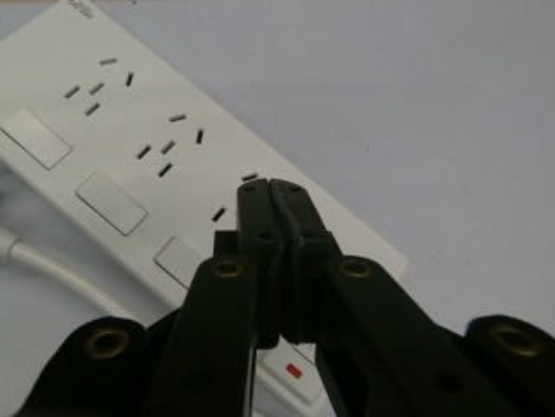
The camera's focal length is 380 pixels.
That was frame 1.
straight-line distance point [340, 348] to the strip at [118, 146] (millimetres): 132
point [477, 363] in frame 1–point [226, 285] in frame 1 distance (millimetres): 44
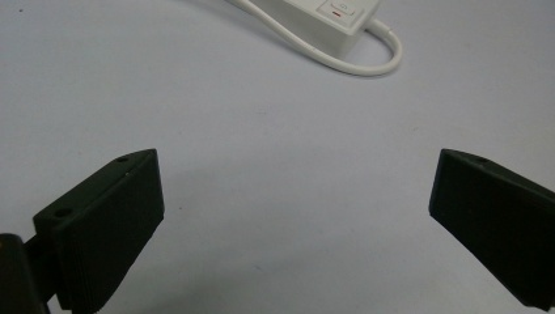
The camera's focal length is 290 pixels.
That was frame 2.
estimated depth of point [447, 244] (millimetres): 152
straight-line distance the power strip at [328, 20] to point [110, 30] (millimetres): 147
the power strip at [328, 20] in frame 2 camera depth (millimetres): 205
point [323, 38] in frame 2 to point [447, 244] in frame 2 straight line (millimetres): 159
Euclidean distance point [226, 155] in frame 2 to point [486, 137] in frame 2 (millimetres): 195
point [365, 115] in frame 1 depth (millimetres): 231
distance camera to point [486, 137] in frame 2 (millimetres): 212
